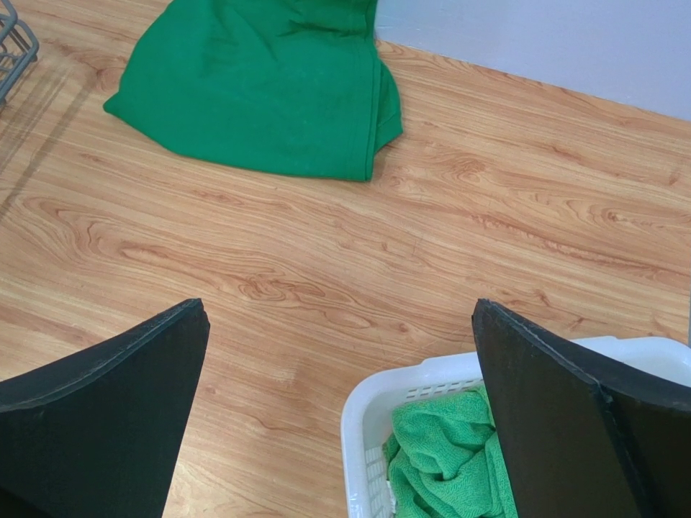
(1) From the camera's view, is the soft green cloth at (445,465) to the left of my hand? True or false?
Solution: false
(2) Does shifting the gripper rightward move it away from the white basket at (445,375)? True or false?
Solution: false
(3) On screen, must the white basket at (445,375) move down or up to reach the soft green cloth at (445,465)?
Solution: down
